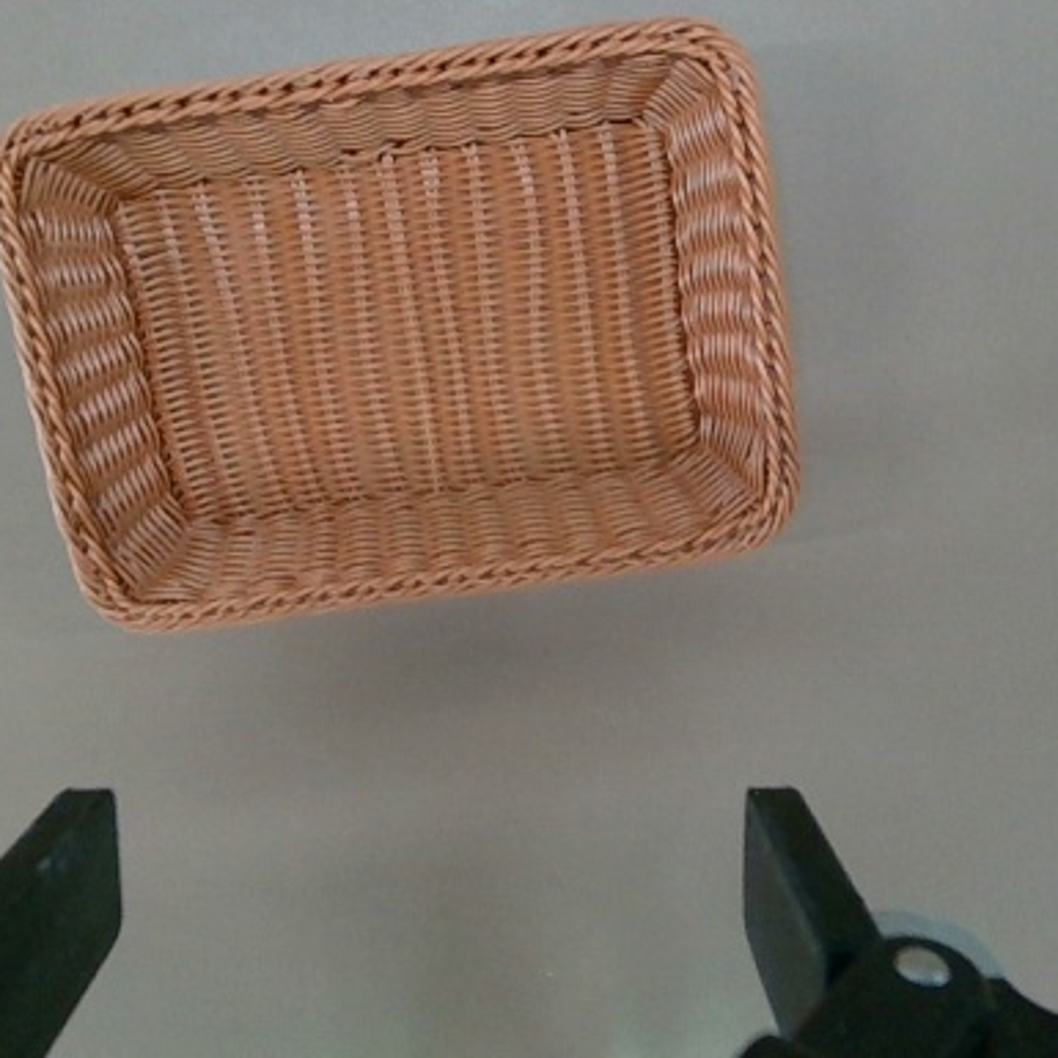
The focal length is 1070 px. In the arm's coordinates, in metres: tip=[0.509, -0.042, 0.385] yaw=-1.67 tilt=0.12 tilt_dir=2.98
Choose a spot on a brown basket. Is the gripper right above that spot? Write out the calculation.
Brown basket: at (402, 328)
Where the gripper would land: (484, 378)
Offset right in the image ≈ -0.041 m
Offset up in the image ≈ 0.026 m
Image right, in the arm's axes = (cos(yaw), sin(yaw)) = (cos(-1.67), sin(-1.67)) = (-0.099, -0.995)
Image up, in the arm's axes = (-sin(yaw), cos(yaw)) = (0.995, -0.099)
Move = offset right · image right + offset up · image up = -0.041 · (-0.099, -0.995) + 0.026 · (0.995, -0.099) = (0.030, 0.038) m
Goal = tip + move = (0.509, -0.042) + (0.030, 0.038) = (0.539, -0.004) m
Length of the move = √(0.030² + 0.038²) = 0.048 m
Lined up (within 0.02 m)? 0.048 ≥ 0.02, so no
